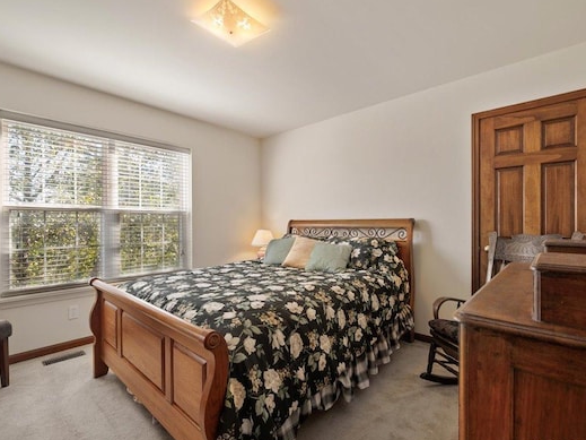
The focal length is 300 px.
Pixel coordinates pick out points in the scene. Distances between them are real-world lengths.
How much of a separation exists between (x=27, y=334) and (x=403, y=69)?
4.08 metres

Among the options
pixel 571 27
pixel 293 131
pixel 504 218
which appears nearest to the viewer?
pixel 571 27

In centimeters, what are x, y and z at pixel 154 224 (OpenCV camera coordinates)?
(-165, 6, 359)

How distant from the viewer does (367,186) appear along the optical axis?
3.49 meters

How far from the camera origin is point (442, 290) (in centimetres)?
291

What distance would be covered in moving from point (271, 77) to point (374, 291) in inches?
83.5

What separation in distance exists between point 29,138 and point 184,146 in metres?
1.47

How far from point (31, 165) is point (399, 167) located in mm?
3557

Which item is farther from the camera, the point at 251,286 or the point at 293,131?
the point at 293,131

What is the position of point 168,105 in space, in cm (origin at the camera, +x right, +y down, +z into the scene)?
(-142, -130, 349)

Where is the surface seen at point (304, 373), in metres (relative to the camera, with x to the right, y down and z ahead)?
(0.06, 0.85, 1.64)

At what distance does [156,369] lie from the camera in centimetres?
171

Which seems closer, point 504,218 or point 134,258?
point 504,218

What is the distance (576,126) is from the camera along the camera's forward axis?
7.50ft

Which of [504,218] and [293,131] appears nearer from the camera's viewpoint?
[504,218]

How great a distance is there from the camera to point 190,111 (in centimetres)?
365

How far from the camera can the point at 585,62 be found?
2264 millimetres

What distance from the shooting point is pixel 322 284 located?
86.8 inches

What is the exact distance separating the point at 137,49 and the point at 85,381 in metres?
2.58

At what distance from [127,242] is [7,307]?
3.58 ft

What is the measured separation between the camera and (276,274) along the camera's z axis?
2.69 m

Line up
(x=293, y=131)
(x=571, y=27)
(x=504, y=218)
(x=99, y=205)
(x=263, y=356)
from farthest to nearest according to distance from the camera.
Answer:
1. (x=293, y=131)
2. (x=99, y=205)
3. (x=504, y=218)
4. (x=571, y=27)
5. (x=263, y=356)

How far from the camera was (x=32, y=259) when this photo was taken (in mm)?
2756
